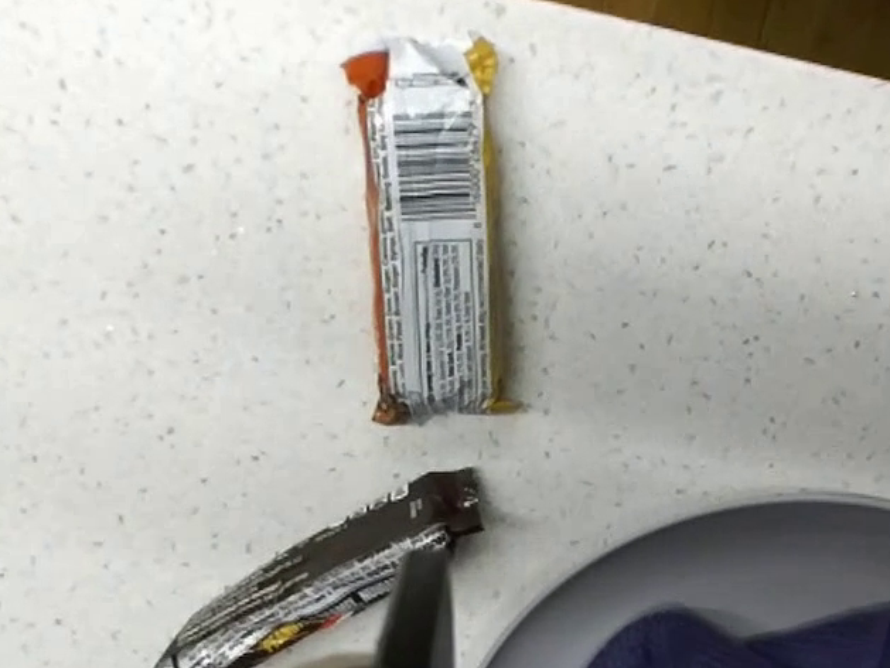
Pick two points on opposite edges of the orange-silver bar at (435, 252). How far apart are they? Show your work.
Physical size ≈ 11.6 cm
Edges: (417, 39), (449, 412)
Size in pixels = √((449 - 417)² + (412 - 39)²) = 374 px
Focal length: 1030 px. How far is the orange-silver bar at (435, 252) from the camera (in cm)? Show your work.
Depth = focal length · physical size / size in pixels = 1030 · 11.6 / 374 = 31.9 cm
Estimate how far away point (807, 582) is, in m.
0.39
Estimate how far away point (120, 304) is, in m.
0.35
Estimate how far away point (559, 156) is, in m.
0.34
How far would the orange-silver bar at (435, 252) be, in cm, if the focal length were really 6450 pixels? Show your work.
Depth = focal length · physical size / size in pixels = 6450 · 11.6 / 374 = 200.1 cm
